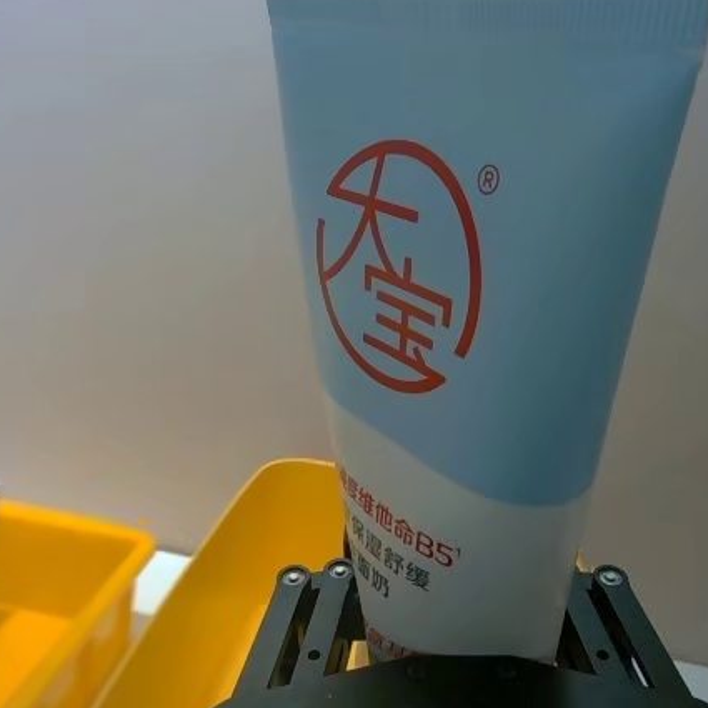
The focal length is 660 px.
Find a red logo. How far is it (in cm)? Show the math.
Pixel: (392, 350)
Endpoints: (398, 140), (398, 390)
Size in pixels = 390 - 140 = 250 px
Actual size ≈ 3.4 cm
Depth = focal length × actual size / size in pixels = 660 × 3.4 / 250 = 9.0 cm
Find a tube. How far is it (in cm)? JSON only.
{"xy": [483, 137], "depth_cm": 7.0}
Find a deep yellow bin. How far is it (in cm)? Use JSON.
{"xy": [65, 570], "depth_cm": 40.2}
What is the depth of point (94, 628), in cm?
32.4
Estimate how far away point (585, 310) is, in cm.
7.9
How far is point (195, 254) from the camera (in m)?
0.444
